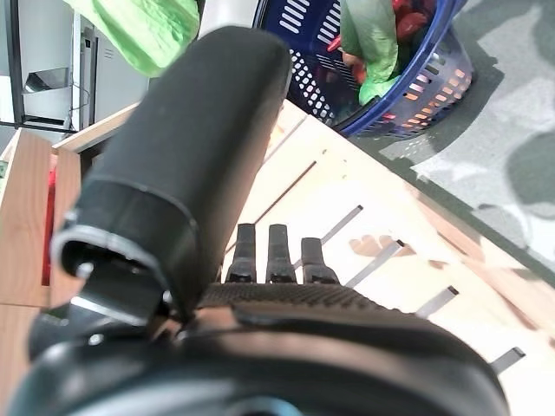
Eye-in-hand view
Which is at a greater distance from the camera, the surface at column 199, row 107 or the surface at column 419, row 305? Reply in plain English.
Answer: Of the surface at column 199, row 107 and the surface at column 419, row 305, the more remote from the camera is the surface at column 419, row 305.
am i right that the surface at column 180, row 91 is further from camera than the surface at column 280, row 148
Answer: nope
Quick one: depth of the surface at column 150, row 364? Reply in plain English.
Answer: Judging by eye, the surface at column 150, row 364 is 0.043 m from the camera.
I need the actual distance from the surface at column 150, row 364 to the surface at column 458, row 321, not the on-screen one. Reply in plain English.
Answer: The direct distance between the surface at column 150, row 364 and the surface at column 458, row 321 works out to 0.350 m.
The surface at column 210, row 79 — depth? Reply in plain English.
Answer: The camera is separated from the surface at column 210, row 79 by 0.068 m.
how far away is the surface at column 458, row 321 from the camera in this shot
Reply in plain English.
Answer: From where the picture was taken, the surface at column 458, row 321 is about 0.283 m away.
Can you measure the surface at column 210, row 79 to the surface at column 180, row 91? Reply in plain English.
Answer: The straight-line distance between the surface at column 210, row 79 and the surface at column 180, row 91 is 0.009 m.
